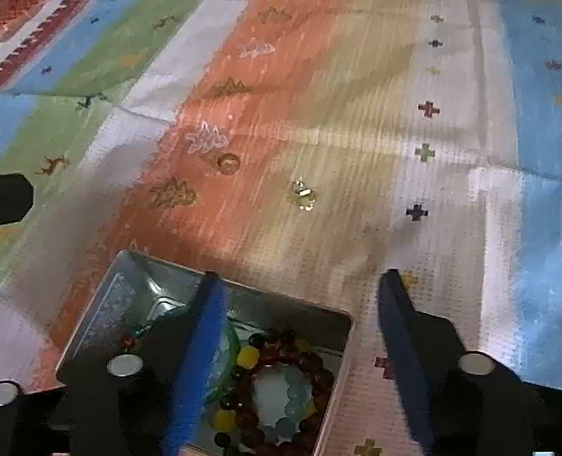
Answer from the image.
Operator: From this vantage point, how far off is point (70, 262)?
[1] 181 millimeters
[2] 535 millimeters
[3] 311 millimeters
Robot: [3]
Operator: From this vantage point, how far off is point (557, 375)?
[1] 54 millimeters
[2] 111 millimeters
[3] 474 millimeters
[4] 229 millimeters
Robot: [4]
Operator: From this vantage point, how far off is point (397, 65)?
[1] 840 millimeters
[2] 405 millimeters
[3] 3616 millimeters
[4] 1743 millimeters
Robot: [2]
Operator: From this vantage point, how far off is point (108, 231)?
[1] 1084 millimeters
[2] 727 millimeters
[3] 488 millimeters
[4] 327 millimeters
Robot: [4]
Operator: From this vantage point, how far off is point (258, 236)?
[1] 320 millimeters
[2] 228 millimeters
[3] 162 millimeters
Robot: [1]
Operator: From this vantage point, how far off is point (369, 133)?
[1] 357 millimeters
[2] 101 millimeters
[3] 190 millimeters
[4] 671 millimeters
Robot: [1]
